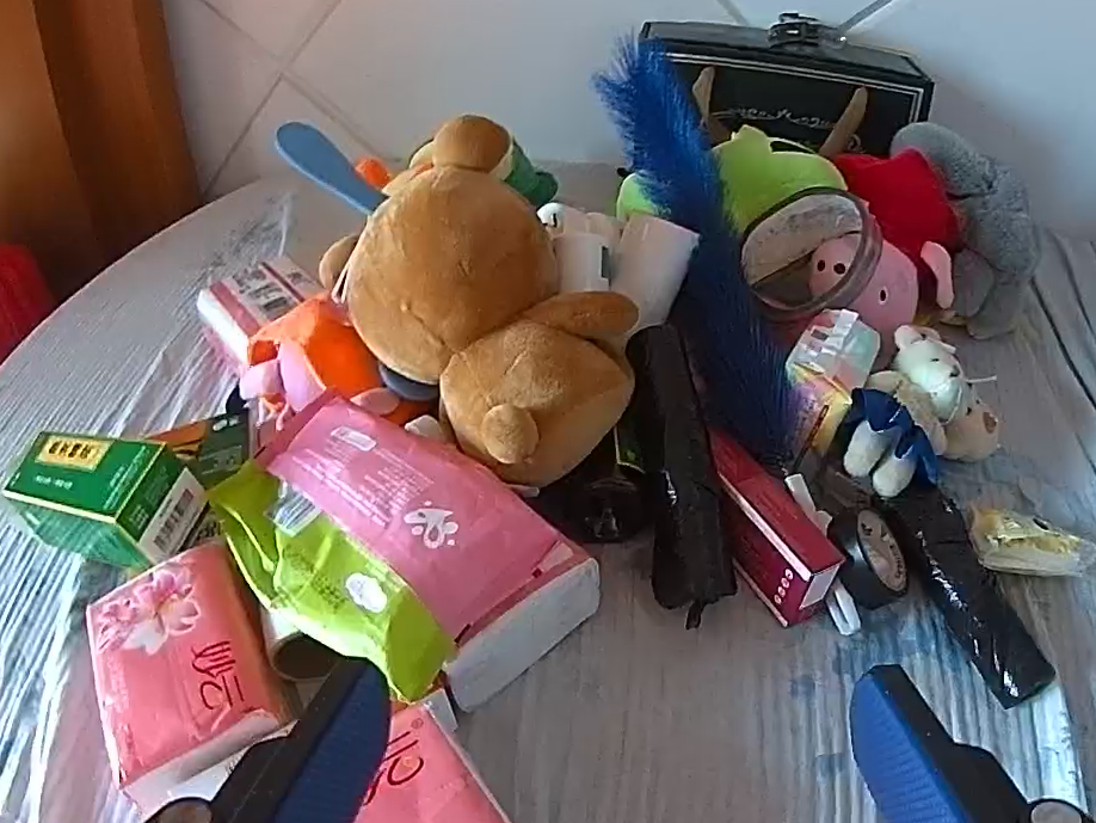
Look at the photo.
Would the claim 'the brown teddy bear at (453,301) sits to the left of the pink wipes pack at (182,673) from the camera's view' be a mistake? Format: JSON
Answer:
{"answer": "yes"}
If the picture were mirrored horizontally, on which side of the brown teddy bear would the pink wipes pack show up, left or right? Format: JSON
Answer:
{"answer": "right"}
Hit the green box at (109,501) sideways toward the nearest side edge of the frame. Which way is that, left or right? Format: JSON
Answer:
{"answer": "left"}
